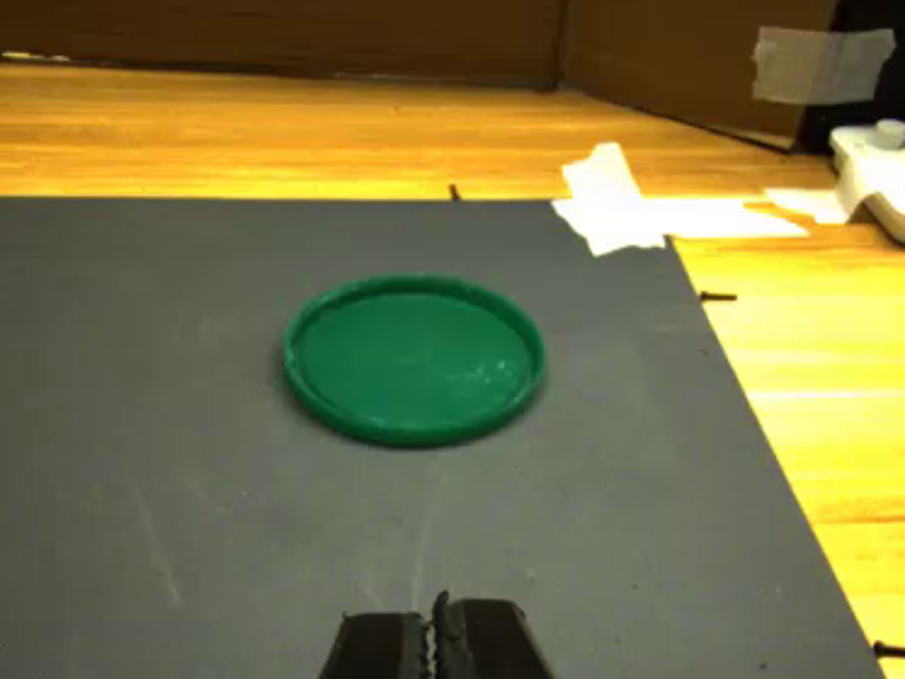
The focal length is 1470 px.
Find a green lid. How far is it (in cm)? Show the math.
Pixel: (408, 360)
Edge pixels: (285, 361), (544, 361)
Size in pixels = 544 - 285 = 259 px
Real size ~ 7.0 cm
Distance = focal length * real size / size in pixels = 1470 * 7.0 / 259 = 39.7 cm
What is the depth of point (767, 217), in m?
0.476
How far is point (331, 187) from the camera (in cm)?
48.2
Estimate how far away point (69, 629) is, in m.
0.318
